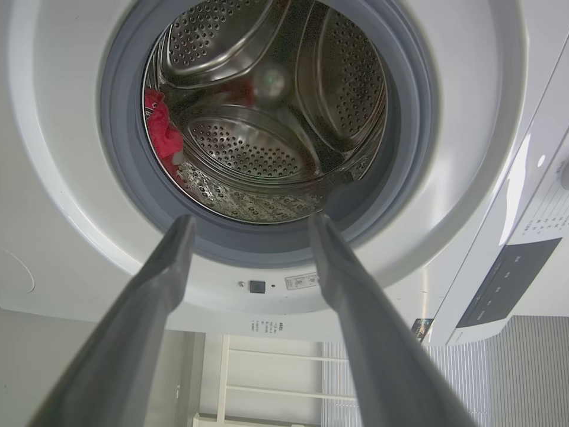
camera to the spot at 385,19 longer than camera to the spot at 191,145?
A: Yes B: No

B

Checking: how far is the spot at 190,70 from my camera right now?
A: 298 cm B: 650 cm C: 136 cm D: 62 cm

D

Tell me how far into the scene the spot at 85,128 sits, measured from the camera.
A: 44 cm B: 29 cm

B

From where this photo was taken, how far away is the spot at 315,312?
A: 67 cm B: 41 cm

B

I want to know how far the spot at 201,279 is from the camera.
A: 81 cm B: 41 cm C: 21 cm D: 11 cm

B

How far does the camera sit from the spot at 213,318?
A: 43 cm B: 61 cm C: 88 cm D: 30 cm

A

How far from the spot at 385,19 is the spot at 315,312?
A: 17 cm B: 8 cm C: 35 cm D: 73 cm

C

